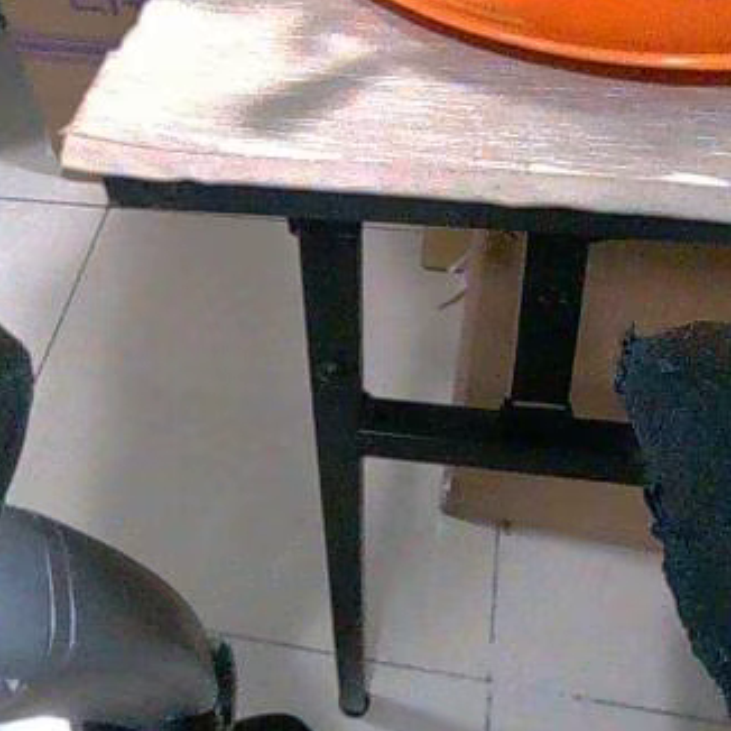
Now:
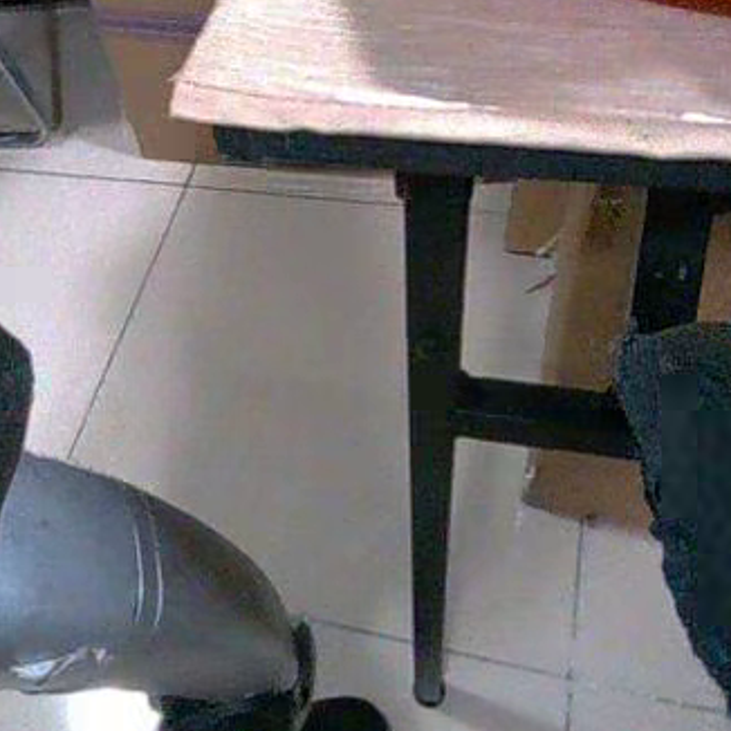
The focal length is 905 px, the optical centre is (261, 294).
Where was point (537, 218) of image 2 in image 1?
[447, 237]
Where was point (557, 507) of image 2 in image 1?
[473, 517]
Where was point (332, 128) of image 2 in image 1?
[215, 179]
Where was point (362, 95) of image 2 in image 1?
[243, 146]
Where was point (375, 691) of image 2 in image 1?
[301, 705]
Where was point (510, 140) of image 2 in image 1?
[378, 190]
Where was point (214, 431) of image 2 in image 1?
[138, 452]
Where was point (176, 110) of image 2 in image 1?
[67, 161]
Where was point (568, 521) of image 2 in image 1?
[484, 529]
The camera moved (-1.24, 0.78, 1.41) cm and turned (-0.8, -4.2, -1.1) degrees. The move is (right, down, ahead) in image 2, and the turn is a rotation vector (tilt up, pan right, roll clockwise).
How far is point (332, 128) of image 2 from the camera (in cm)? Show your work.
Same point in image 1: (215, 179)
Lens distortion: small
Corrected for the turn = (215, 179) rotated by (0.8, 4.2, 1.1) degrees = (284, 166)
Parallax in x = 284 − 332 = -48 px
Pixels from centre = 284 − 261 = 23 px
Depth = (focal length × move right − pixels from centre × move ahead) ÷ parallax = (905 × (-1.24) − 23 × 1.41) ÷ (-48) = (-1122.2 − 32.43) ÷ (-48) = -1154.63 ÷ (-48) = 24.1 cm
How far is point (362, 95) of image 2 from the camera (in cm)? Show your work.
Same point in image 1: (243, 146)
Lens distortion: small
Corrected for the turn = (243, 146) rotated by (0.8, 4.2, 1.1) degrees = (312, 133)
Parallax in x = 312 − 362 = -50 px
Pixels from centre = 312 − 261 = 51 px
Depth = (focal length × move right − pixels from centre × move ahead) ÷ parallax = (905 × (-1.24) − 51 × 1.41) ÷ (-50) = (-1122.2 − 71.91) ÷ (-50) = -1194.11 ÷ (-50) = 23.9 cm
